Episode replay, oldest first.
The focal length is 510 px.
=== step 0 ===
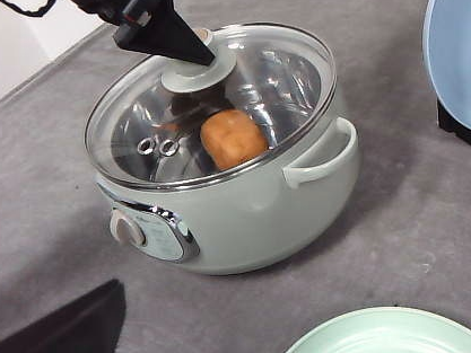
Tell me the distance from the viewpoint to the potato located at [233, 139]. approximately 0.486 m
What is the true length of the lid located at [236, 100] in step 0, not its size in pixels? approximately 0.234 m
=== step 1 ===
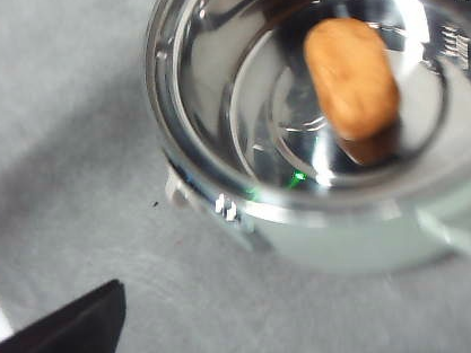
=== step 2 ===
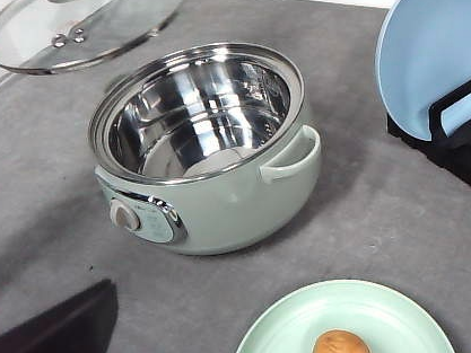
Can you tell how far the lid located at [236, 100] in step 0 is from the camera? approximately 0.556 m
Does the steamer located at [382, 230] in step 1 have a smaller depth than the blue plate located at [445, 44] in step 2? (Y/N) Y
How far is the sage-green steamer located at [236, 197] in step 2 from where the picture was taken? approximately 0.500 m
